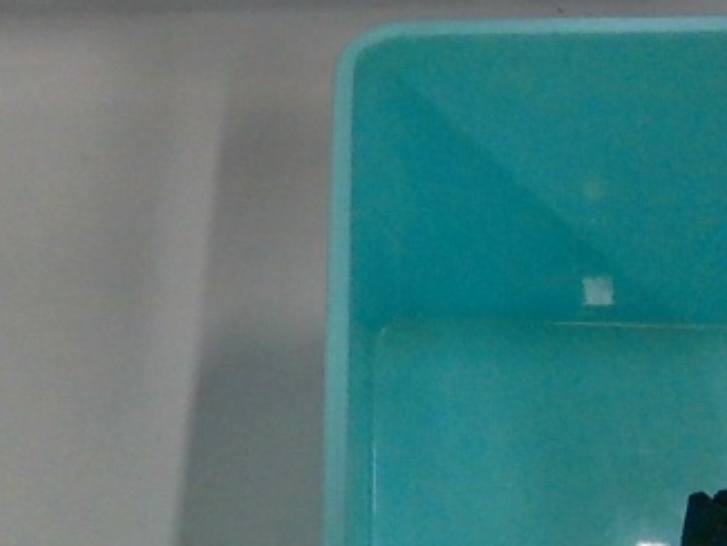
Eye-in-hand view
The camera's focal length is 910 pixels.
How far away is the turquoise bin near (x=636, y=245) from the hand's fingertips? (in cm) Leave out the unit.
16
